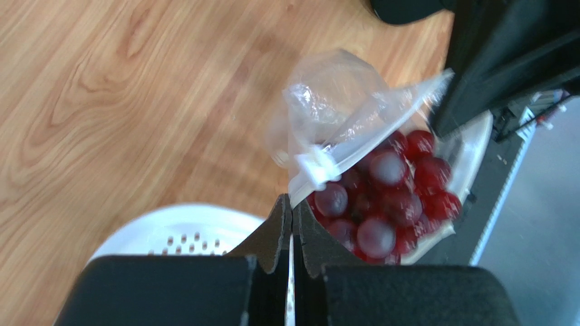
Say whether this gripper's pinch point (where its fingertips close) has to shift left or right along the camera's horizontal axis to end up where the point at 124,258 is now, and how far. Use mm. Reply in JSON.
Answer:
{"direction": "left", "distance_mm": 19}

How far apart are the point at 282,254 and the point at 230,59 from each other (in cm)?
25.9

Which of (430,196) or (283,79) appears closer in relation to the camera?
(430,196)

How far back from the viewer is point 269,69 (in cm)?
30.9

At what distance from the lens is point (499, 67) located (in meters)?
0.159

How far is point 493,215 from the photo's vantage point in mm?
452

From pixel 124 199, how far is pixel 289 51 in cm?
22.1

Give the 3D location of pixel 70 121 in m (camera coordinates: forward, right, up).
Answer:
(0.248, -0.190, 0.038)

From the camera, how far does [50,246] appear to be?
0.814 feet

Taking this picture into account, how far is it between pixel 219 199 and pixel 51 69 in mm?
179

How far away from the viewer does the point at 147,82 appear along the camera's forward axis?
0.267 metres

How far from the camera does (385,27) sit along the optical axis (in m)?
0.360

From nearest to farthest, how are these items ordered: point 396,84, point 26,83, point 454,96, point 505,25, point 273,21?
point 505,25, point 454,96, point 26,83, point 273,21, point 396,84

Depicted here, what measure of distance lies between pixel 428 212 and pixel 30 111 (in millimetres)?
311

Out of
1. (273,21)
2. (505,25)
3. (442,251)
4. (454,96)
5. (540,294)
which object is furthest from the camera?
(540,294)

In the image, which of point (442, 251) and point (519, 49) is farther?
point (442, 251)

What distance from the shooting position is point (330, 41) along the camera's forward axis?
33.3 cm

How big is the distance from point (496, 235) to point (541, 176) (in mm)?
139

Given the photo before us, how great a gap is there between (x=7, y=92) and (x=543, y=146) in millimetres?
696

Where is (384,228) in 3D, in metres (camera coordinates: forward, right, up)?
(0.168, 0.052, -0.036)

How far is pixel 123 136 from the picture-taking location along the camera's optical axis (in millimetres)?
263

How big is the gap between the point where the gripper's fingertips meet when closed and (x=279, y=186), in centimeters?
17.4

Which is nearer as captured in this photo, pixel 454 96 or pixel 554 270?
pixel 454 96

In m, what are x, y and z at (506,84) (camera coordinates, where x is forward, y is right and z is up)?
(0.166, 0.121, 0.047)

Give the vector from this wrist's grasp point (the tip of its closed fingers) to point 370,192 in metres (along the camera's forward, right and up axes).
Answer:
(0.037, 0.049, 0.002)

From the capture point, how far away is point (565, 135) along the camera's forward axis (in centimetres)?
51.2

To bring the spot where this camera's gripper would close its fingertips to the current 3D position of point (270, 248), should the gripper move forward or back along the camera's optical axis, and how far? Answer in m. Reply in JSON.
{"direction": "back", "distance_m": 0.068}
